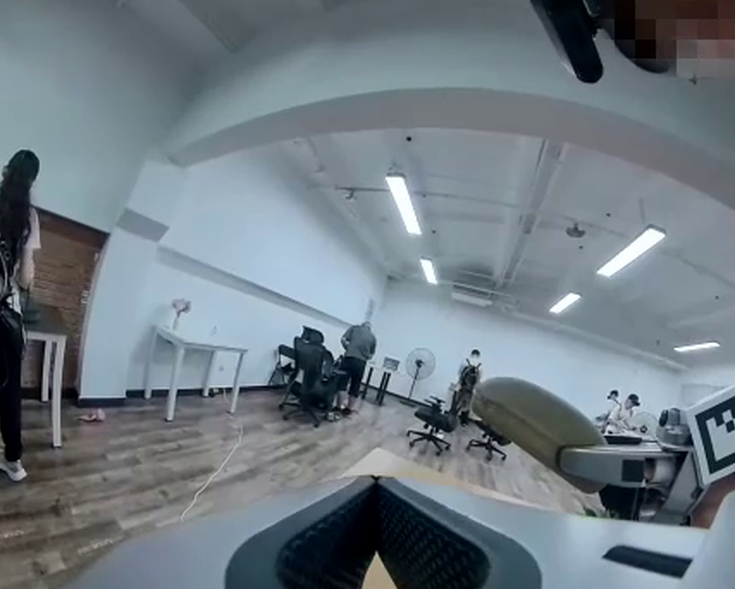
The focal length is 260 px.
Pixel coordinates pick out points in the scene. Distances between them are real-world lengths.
how far is it the spot at pixel 322,254 to the spot at pixel 205,415 About 2.88 m
Of the two, the spot at pixel 322,254 and the case located at 543,417, which one is farther back? The spot at pixel 322,254
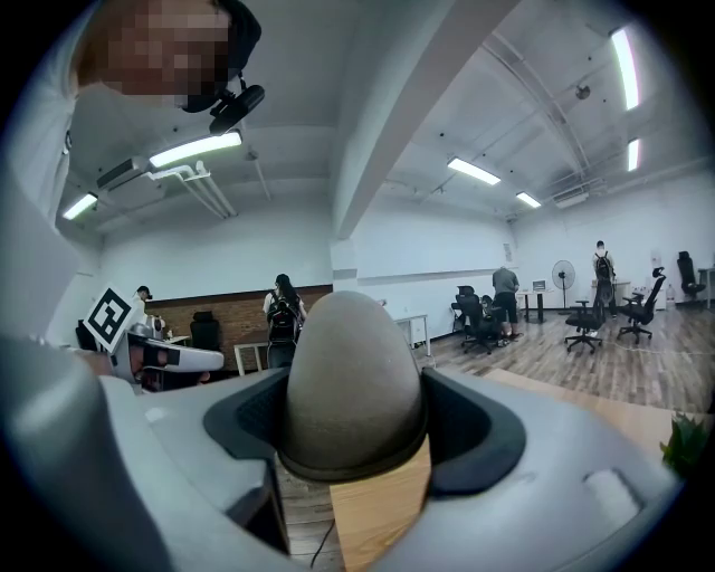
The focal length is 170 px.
how far is it the spot at pixel 334,235 to the case located at 352,380 About 2.73 m
Of the two, the spot at pixel 334,235 and the case located at 352,380, which one is farther back? The spot at pixel 334,235
